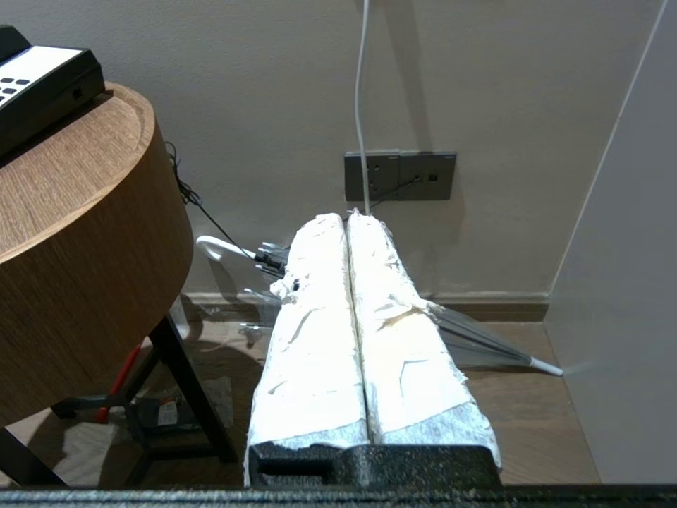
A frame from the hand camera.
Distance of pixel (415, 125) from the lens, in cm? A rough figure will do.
Approx. 70 centimetres.
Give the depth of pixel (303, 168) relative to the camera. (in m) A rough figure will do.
Approx. 0.76 metres.
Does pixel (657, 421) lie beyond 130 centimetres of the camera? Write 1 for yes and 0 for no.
0
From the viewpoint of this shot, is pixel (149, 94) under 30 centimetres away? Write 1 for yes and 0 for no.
0
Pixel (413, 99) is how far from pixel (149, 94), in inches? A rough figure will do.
Approx. 16 inches.
